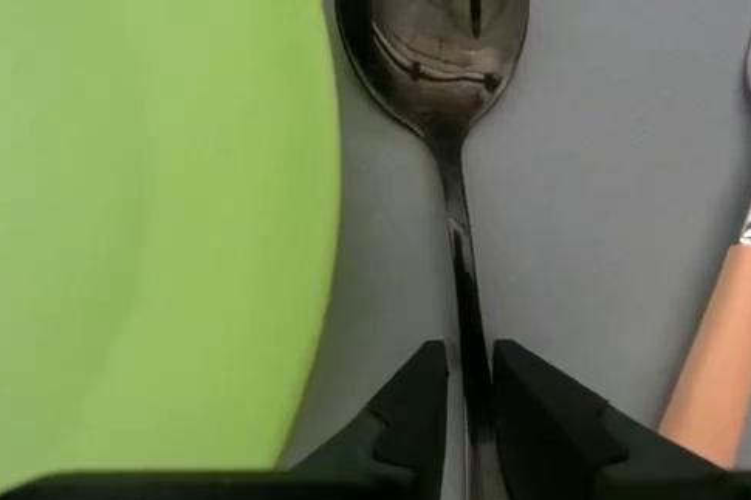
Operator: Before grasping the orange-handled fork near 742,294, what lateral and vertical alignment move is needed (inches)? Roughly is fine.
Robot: 2in to the right / 1in up
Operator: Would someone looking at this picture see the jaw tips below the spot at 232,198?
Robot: yes
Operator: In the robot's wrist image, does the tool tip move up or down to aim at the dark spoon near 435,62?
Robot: up
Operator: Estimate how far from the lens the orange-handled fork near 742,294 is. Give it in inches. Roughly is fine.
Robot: 4in
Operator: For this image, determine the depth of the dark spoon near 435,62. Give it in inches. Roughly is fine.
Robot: 4in
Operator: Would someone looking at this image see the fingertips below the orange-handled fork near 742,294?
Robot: yes
